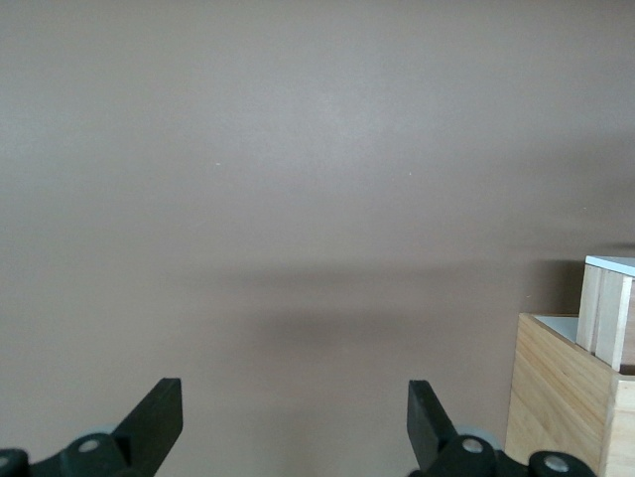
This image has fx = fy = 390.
Comparing point 424,26 with point 595,260, the object at greater depth is point 424,26.
The distance from the camera to point 168,328 is 60.0 centimetres.
In this image, the depth of point 185,116 is roughly 54.7 centimetres.
The z-distance from the camera to point 422,200 is 55.9 centimetres.
Point 9,266 has a depth from the camera of 59.0 centimetres.
The distance between the lens and point 319,271 is 58.1 centimetres.
